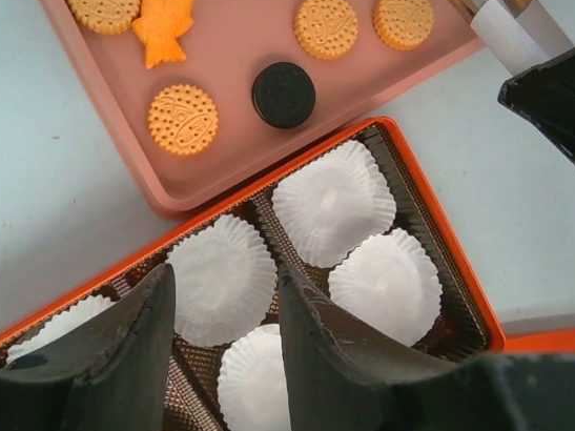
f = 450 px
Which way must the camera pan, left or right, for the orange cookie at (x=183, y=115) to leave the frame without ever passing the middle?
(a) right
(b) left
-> (a)
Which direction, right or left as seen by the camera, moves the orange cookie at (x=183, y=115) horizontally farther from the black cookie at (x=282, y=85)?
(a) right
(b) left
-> (b)
